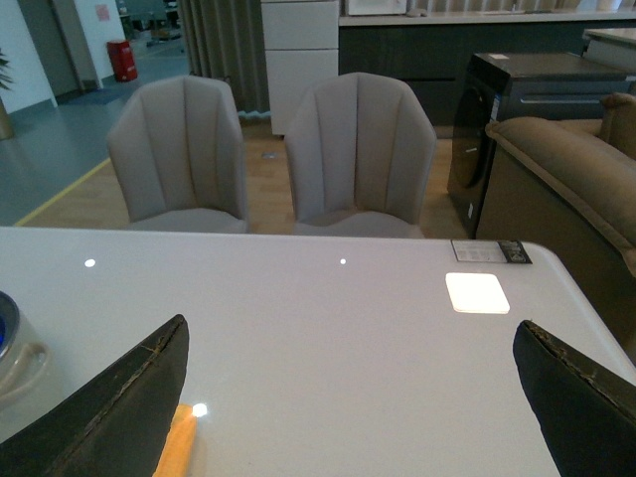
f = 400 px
Input: Compute the x-y correction (gripper frame, no approach) needed to point the gripper at the corn near (177,445). Measure in centimetres. No need to be exact. Answer in JSON. Count left and down as positive.
Output: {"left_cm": 15, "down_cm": 31}
Input: Determine the axial distance between the fingertips and the corn near (177,445). Measure in centimetres. No need to be exact. Answer in JSON.
Output: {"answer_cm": 17}
